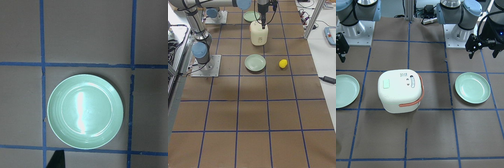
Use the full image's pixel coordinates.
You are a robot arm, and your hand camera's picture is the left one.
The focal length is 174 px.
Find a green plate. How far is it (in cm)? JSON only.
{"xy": [85, 111], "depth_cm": 47.7}
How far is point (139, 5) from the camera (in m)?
0.44
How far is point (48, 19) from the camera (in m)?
0.46
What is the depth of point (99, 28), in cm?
45.3
